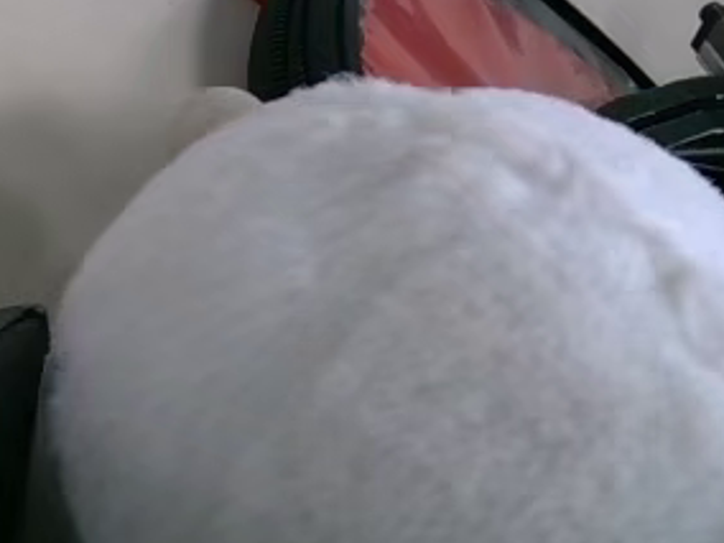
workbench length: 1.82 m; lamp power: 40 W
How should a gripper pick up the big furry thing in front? Close the gripper gently around it, since it looks soft and could squash.
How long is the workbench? The workbench is 1.82 m long.
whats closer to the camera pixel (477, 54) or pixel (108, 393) pixel (108, 393)
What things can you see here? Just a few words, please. Fluffy round object, black-trimmed red item, pale wall
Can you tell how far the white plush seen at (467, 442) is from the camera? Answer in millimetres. 71
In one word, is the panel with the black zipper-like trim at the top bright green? Red
